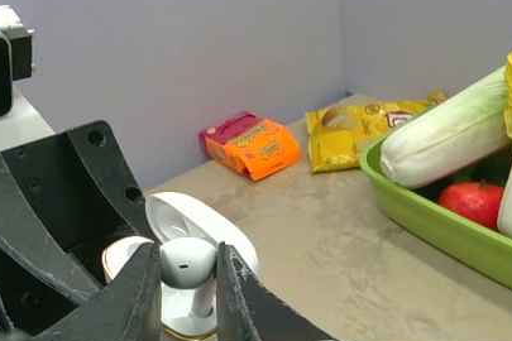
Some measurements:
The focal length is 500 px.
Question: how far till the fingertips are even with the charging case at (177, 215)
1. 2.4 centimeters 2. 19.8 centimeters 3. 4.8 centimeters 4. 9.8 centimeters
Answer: 1

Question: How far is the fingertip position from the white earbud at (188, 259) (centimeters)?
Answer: 0.4 centimeters.

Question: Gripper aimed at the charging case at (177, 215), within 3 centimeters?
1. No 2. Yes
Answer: 2

